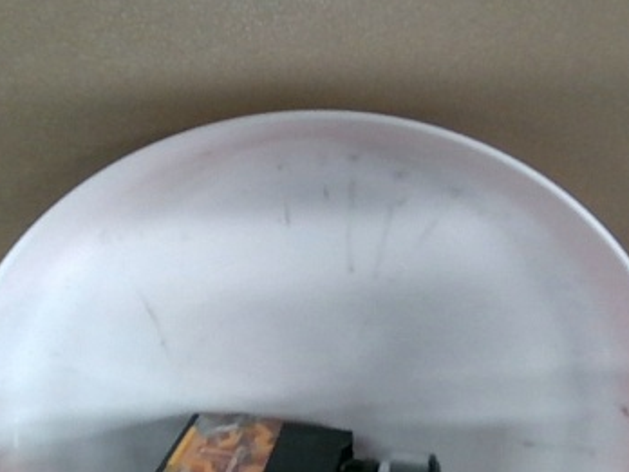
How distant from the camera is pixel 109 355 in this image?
0.183 m

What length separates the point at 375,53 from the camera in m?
0.166

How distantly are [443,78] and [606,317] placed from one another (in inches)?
2.83

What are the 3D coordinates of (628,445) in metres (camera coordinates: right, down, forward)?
(0.085, 0.057, 0.182)

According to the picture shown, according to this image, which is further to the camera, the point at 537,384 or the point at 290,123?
the point at 537,384

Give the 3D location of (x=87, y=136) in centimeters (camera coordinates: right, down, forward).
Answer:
(-5.4, -2.4, 17.2)

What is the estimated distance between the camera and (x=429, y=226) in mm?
173

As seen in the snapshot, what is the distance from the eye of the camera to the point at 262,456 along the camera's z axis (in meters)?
0.170

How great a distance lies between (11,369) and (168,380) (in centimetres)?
3.9

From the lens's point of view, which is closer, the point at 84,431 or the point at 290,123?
the point at 290,123

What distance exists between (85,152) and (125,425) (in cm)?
7.3

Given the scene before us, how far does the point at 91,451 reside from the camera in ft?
0.622

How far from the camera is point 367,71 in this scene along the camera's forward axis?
168 millimetres

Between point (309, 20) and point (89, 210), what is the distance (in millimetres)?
67

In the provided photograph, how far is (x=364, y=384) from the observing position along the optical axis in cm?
18.6

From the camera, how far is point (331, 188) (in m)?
0.170
